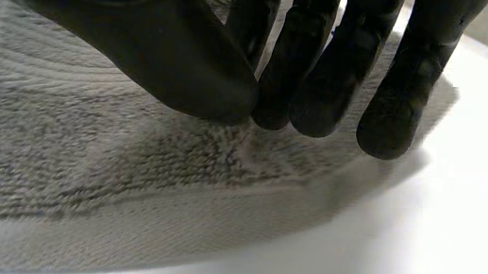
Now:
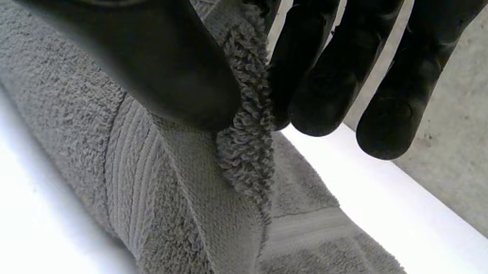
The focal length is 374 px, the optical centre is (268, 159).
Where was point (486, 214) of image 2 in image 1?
out of view
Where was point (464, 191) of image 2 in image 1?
out of view
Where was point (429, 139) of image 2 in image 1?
out of view
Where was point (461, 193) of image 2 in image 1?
out of view
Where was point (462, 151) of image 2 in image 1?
out of view
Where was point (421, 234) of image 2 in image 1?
out of view
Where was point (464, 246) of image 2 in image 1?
out of view
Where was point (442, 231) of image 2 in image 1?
out of view
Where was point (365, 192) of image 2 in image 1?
out of view
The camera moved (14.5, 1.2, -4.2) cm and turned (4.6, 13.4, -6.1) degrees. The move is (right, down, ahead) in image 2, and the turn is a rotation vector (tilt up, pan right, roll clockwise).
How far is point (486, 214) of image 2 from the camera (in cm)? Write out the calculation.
Match in image 1: out of view, so can't triangulate
Depth by eye ≈ 62.2 cm
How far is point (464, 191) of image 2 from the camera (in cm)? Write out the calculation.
Match in image 1: out of view, so can't triangulate
Depth by eye ≈ 63.8 cm
